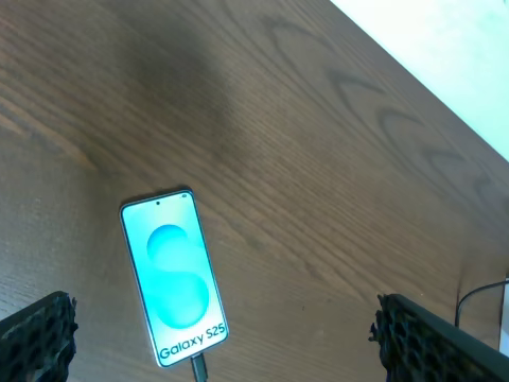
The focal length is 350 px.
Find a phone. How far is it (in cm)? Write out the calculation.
Position in the image: (187, 325)
Endpoints: (153, 196), (194, 353)
Size in the image = sqrt((194 - 153)^2 + (353 - 196)^2) = 162 px
Actual size: about 14.6 cm
Distance from the camera = focal length * actual size / size in the image = 350 * 14.6 / 162 = 31.5 cm
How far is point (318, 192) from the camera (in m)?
0.41
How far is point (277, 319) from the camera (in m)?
0.36
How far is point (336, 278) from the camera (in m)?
0.41
